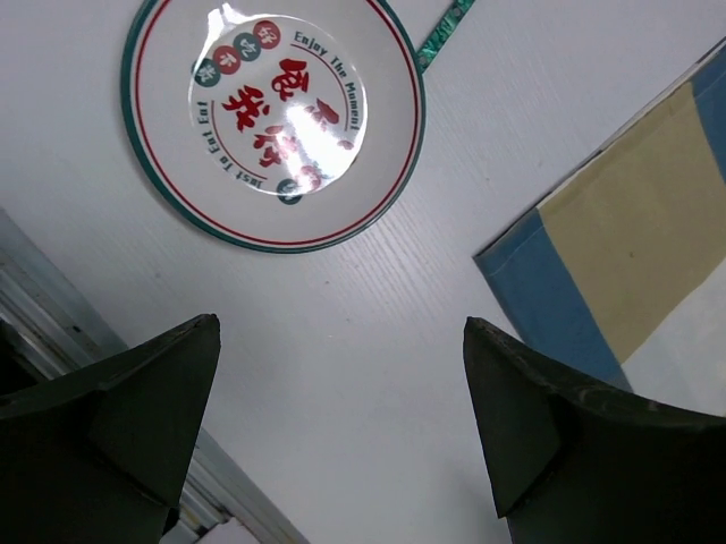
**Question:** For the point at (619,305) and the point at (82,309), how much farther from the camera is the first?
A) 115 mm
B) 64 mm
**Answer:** A

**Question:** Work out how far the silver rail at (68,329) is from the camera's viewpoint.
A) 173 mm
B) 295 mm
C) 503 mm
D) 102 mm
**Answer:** B

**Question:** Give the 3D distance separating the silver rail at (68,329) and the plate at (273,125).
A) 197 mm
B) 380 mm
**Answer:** A

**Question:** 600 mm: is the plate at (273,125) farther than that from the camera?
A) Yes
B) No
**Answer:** B

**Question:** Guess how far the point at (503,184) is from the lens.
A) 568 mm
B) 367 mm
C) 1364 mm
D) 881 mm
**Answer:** B

